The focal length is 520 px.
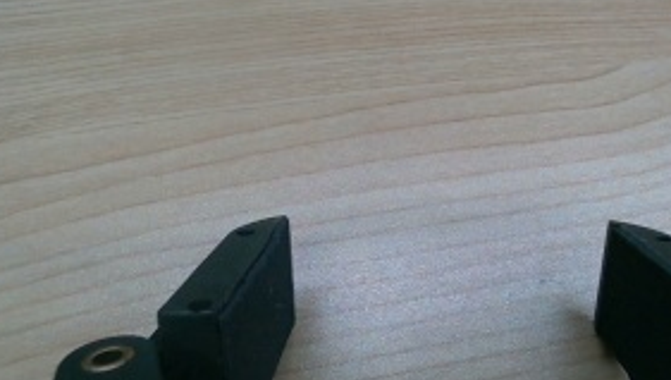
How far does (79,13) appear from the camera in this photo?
0.559 feet

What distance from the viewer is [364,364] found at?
0.103m

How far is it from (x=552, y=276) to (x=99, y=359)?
0.289ft

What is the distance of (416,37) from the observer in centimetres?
15.3

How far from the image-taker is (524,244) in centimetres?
11.4

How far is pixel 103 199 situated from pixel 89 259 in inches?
0.63

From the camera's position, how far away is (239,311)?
0.236 ft

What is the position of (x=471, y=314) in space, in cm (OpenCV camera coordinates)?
(2.9, 2.6, 10.7)

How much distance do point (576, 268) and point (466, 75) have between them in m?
0.062

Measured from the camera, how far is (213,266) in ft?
0.259

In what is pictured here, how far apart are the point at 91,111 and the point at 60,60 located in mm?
23

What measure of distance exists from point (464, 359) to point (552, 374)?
0.018m

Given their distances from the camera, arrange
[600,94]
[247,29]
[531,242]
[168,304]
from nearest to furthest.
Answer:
[168,304]
[531,242]
[600,94]
[247,29]

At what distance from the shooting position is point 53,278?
0.121 m

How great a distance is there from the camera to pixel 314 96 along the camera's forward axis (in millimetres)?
144

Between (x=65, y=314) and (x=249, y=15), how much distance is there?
9.8 centimetres

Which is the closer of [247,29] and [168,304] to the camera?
[168,304]

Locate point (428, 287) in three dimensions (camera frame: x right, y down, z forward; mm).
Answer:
(20, 21, 111)

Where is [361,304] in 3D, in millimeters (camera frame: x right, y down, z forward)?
(6, 25, 110)

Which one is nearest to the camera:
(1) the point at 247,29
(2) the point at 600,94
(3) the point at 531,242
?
(3) the point at 531,242

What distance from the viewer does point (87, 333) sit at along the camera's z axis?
0.113m

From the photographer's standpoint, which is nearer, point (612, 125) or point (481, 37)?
point (612, 125)

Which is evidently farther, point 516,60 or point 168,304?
point 516,60
